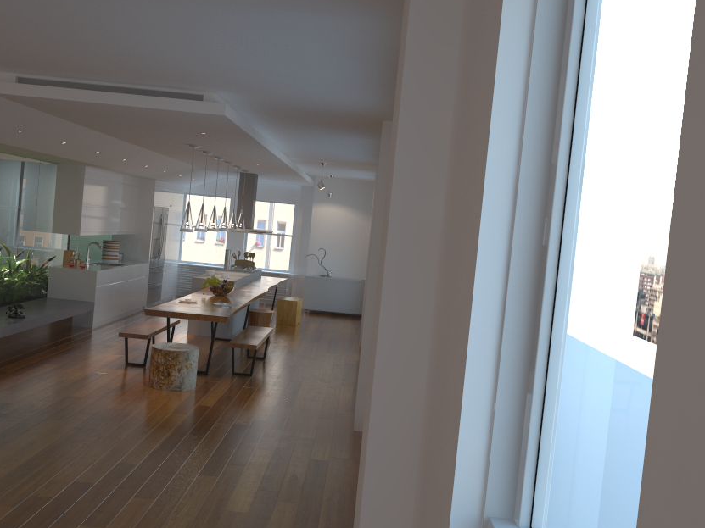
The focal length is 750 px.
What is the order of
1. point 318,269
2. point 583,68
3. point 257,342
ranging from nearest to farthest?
point 583,68, point 257,342, point 318,269

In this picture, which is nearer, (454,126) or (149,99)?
(454,126)

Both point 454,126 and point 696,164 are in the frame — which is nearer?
point 696,164

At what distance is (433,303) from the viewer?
178cm

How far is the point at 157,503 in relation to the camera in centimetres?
458

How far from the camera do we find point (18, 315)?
8705mm

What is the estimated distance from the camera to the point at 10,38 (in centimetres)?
457

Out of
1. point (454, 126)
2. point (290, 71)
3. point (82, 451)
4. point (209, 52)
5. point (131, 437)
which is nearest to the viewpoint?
point (454, 126)

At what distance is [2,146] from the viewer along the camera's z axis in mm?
7995

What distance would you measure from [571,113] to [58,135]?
7563 millimetres

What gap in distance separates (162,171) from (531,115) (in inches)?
461

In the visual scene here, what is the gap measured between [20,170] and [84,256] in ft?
8.71

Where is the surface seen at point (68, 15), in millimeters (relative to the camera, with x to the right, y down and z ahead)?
(-1444, -1264, 3858)

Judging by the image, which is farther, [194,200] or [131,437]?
[194,200]

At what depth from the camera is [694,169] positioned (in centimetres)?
41

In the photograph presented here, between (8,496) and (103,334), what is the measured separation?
5.96 m

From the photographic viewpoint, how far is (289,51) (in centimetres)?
416

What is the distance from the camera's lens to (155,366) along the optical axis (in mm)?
7458

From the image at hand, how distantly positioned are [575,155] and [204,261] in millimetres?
15176

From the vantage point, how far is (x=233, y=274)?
12.2 meters

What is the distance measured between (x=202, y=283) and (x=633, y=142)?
34.0 feet

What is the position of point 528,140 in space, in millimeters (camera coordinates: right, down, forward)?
(271, -191, 1152)

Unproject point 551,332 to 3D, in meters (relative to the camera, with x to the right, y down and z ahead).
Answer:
(0.30, 0.10, 1.13)
